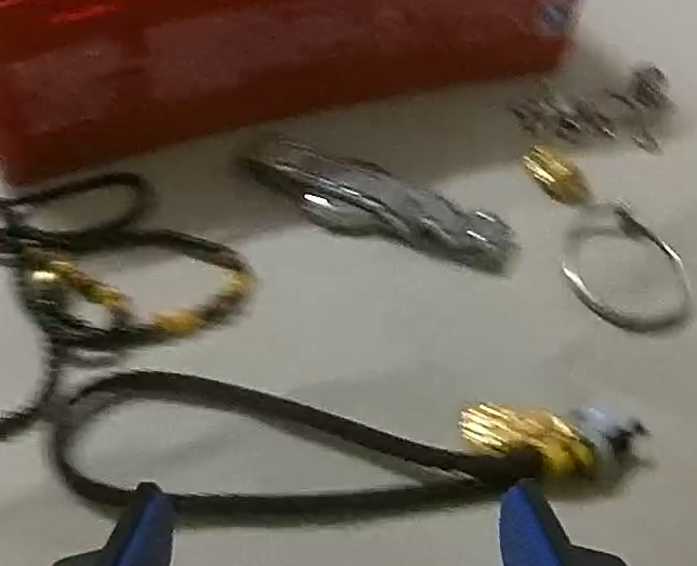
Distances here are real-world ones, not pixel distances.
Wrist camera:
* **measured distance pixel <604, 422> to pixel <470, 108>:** 14.3 centimeters
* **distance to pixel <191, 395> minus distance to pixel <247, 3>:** -4.1 centimeters
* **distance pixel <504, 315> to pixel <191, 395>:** 8.8 centimeters
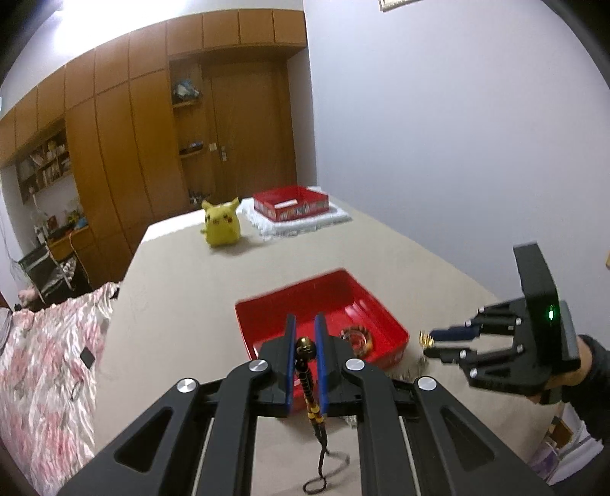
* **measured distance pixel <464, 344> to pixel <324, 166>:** 211.6 centimeters
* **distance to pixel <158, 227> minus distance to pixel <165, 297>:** 45.7 centimeters
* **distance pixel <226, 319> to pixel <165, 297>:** 22.2 centimeters
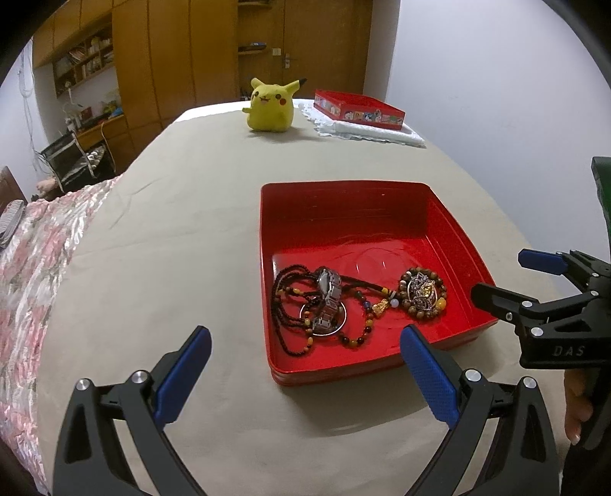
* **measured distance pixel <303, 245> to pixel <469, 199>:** 42.9 centimeters
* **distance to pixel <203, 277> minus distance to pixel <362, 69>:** -163.1 centimeters
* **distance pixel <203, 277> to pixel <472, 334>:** 31.1 centimeters
